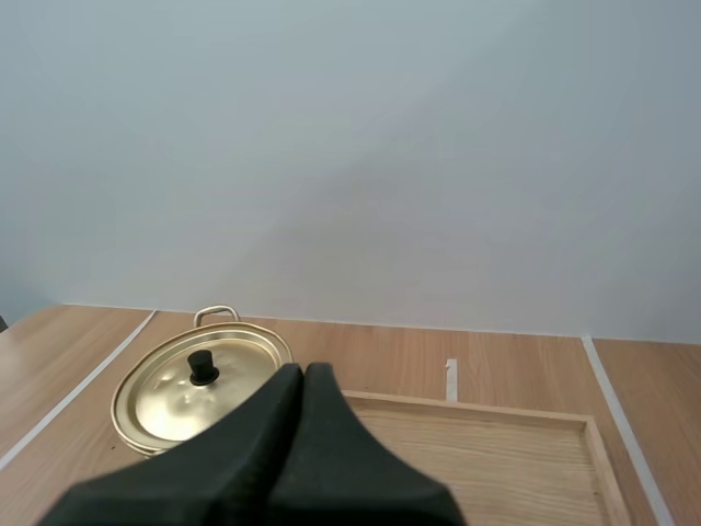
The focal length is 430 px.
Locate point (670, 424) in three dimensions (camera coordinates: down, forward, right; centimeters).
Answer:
(15.2, 40.5, 30.6)

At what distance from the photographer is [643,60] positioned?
0.374 metres

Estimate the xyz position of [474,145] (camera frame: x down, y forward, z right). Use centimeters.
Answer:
(-12.7, 44.0, 12.6)

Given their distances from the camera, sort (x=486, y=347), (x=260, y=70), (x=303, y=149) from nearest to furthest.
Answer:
(x=260, y=70)
(x=303, y=149)
(x=486, y=347)

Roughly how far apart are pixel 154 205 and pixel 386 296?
1.083ft

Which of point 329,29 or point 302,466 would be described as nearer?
point 302,466

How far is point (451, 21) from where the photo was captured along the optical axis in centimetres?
38.7

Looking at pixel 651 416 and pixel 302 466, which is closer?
pixel 302 466

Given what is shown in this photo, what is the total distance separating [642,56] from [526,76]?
96 mm

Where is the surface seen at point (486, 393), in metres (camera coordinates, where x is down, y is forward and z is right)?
(0.138, 0.461, 0.146)

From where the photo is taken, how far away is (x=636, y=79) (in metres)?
0.381

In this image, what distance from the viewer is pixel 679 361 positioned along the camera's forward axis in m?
0.477

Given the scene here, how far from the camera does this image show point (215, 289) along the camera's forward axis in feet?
2.023

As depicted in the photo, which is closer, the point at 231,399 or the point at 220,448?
the point at 220,448

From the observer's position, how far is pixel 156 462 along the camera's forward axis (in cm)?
6.0

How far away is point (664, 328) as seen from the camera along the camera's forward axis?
500mm

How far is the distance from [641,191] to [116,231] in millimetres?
654

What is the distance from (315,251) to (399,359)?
172mm

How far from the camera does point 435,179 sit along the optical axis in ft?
1.532

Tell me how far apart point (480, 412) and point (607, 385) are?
0.158m

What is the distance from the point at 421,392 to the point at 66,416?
0.405 m

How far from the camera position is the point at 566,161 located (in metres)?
0.430

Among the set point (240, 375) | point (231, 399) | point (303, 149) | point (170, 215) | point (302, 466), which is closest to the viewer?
point (302, 466)
